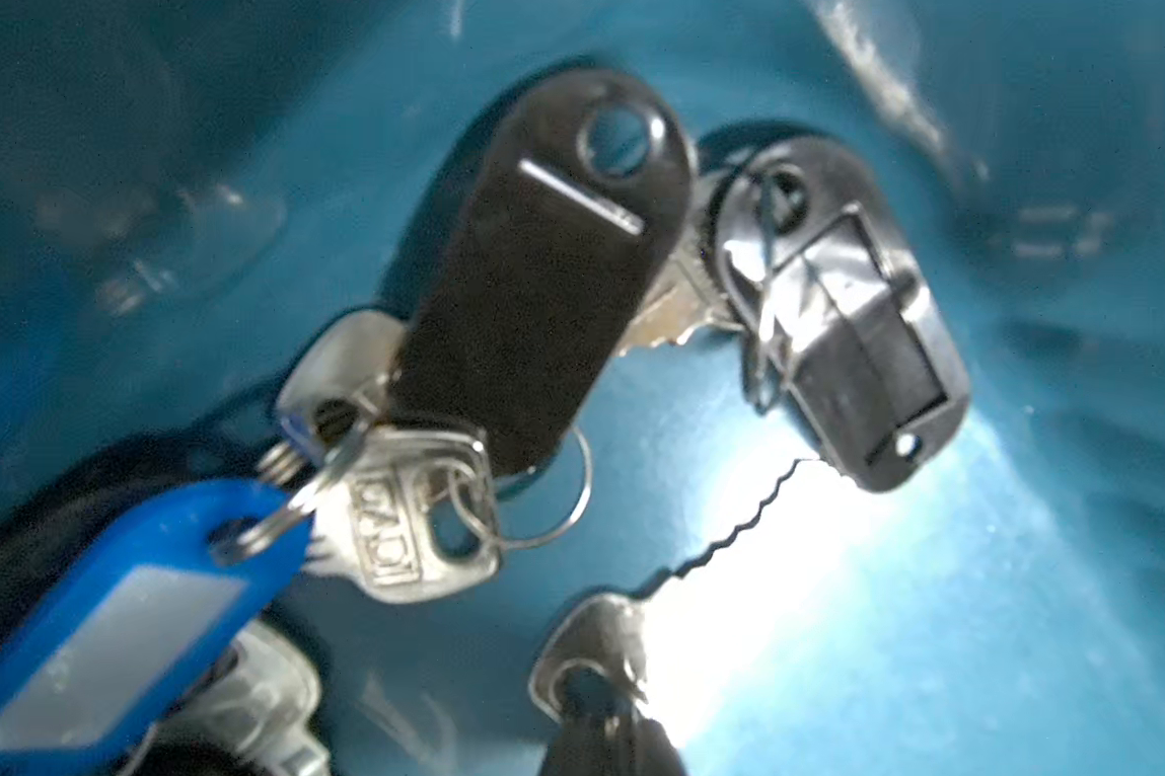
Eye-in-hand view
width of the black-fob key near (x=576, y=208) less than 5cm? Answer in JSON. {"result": true}
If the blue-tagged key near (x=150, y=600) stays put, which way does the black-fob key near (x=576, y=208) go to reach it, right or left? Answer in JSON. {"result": "left"}
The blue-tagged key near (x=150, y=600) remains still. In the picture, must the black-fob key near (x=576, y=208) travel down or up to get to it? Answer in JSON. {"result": "down"}
